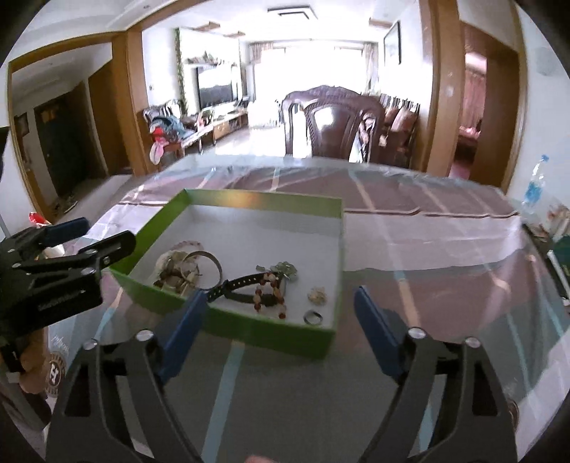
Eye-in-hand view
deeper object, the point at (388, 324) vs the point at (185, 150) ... the point at (185, 150)
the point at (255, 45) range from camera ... 4.2 meters
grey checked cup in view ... no
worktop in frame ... yes
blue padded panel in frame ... no
